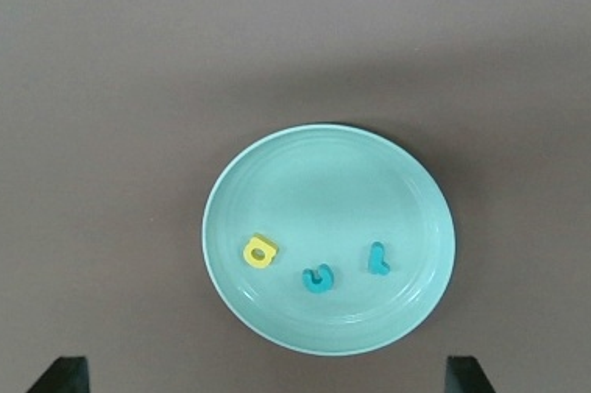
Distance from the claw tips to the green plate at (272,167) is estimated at 32 cm.
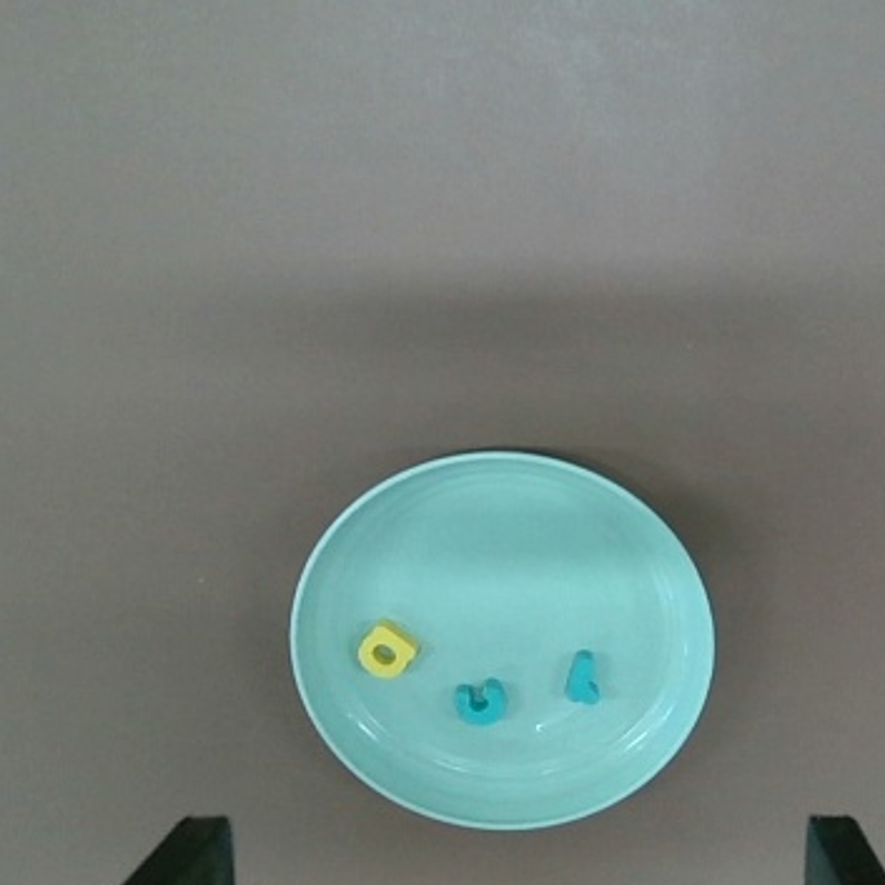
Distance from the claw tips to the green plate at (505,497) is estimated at 29 cm.
